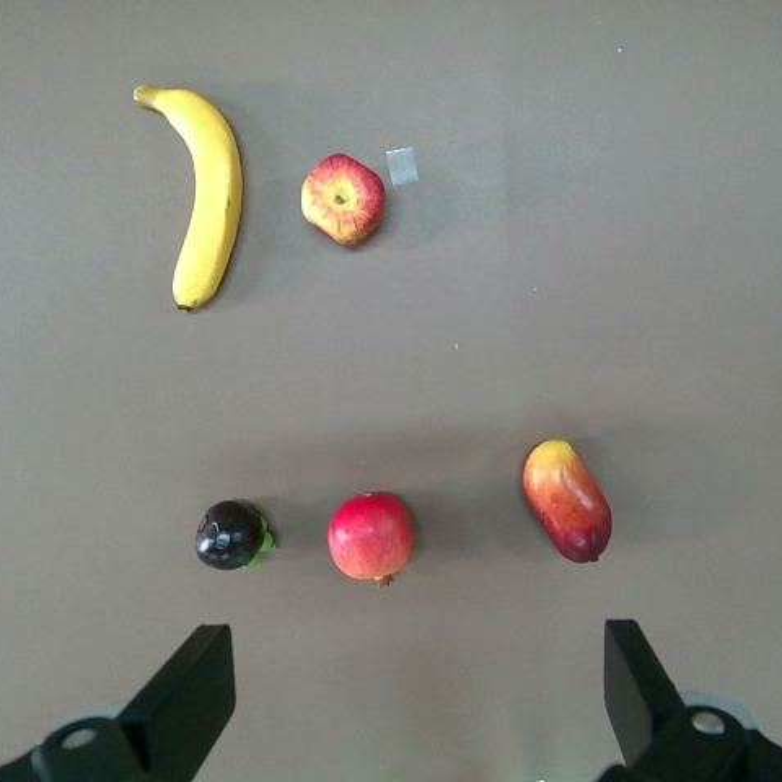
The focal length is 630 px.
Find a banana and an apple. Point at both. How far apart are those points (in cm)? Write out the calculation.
Banana: pixel (206, 131), depth ≈ 52.3 cm
Apple: pixel (344, 194), depth ≈ 51.1 cm
Offset across the image ≈ 13.2 cm
Depth offset = 52.3 - 51.1 = 1.2 cm
Total distance = sqrt(offset across the image^2 + depth offset^2) = sqrt(13.2^2 + 1.2^2) = 13.3 cm
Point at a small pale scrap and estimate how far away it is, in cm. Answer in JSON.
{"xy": [401, 158], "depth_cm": 56.0}
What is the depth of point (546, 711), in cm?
66.3
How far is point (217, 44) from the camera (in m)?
0.538
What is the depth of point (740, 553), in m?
0.636
